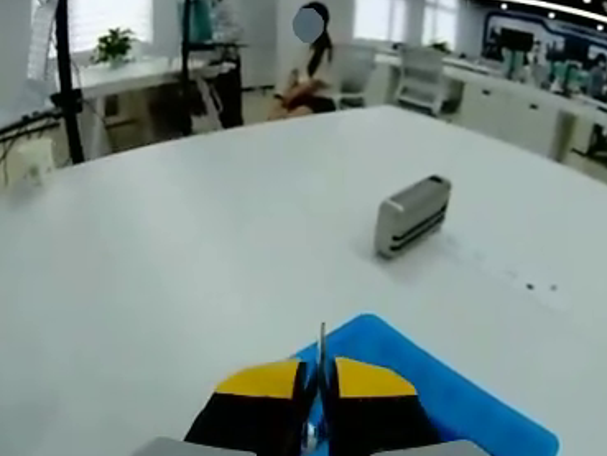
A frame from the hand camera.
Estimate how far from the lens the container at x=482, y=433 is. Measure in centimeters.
Approximately 17.6 cm
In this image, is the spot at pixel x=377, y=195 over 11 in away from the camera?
Yes
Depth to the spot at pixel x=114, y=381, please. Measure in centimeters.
Approximately 22.6 cm
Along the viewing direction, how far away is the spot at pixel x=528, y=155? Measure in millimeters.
Approximately 736 mm
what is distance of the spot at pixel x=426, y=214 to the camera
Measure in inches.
Approximately 15.0 in
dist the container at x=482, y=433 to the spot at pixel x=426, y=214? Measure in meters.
Approximately 0.256 m
